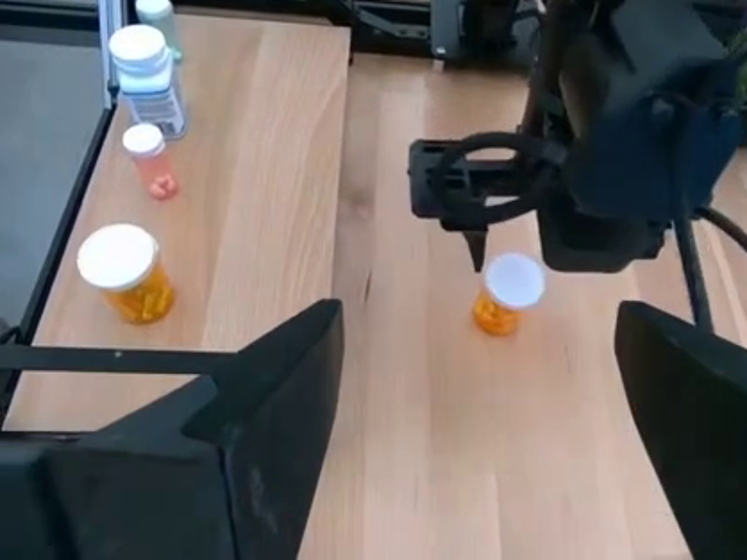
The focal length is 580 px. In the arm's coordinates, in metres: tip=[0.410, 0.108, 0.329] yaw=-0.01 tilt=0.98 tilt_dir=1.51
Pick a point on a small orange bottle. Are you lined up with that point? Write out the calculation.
Small orange bottle: pixel (503, 296)
Spot straight below the gripper: (399, 546)
Gap right in the image: about 0.067 m
Gap up in the image: about 0.156 m
Image right, in the arm's axes = (cos(yaw), sin(yaw)) = (cos(-0.01), sin(-0.01)) = (1.000, -0.010)
Image up, in the arm's axes = (-sin(yaw), cos(yaw)) = (0.010, 1.000)
Move = gap right * image right + gap up * image up = 0.067 * (1.000, -0.010) + 0.156 * (0.010, 1.000) = (0.069, 0.155) m
Target = tip + move = (0.410, 0.108) + (0.069, 0.155) = (0.479, 0.263) m
Length of the move = sqrt(0.069^2 + 0.155^2) = 0.170 m
Lined up (within 0.02 m)? 0.170 >= 0.02, so no
